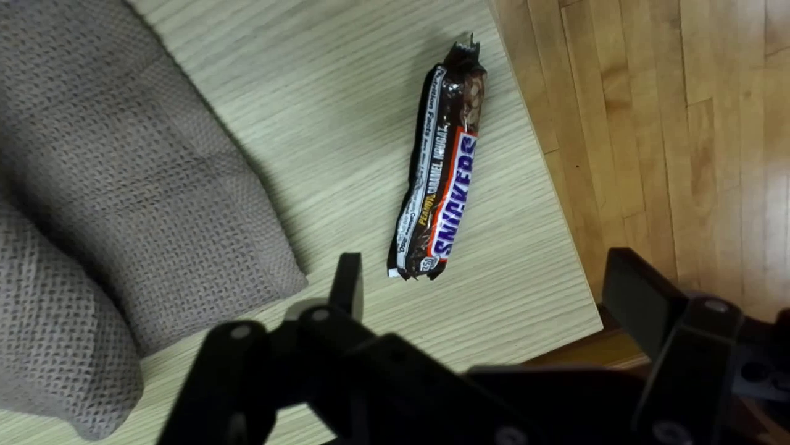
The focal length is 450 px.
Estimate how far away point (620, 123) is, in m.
0.952
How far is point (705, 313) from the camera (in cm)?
11.5
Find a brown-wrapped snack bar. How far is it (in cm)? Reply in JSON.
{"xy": [453, 87], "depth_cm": 21.4}
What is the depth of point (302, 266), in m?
0.286
